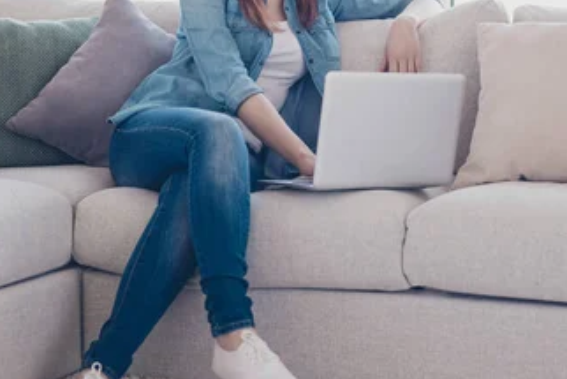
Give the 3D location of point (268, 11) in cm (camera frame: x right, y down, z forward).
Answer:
(-4, -43, 287)

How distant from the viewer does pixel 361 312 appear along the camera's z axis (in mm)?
2461

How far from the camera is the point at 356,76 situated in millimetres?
2363

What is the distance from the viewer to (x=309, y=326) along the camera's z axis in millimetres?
2502

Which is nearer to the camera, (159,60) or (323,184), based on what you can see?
(323,184)

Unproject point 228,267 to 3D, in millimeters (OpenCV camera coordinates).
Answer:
(-106, 148, 2307)

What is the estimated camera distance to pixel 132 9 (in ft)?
10.6

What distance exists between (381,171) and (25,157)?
3.50 ft

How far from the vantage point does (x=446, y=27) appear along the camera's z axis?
2.99 m

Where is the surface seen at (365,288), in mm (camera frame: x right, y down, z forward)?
(167, 201, 2446)

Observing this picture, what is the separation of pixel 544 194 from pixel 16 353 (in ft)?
3.73

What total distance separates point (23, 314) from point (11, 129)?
0.74 meters

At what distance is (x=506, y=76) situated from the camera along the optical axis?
273cm

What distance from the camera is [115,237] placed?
8.66 feet

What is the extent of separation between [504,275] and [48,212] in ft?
3.28

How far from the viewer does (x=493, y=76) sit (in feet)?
9.09

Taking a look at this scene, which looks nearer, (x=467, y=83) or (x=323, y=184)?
(x=323, y=184)

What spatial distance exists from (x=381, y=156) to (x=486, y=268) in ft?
1.13

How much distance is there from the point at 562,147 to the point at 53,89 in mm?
1320

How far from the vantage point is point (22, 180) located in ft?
9.31
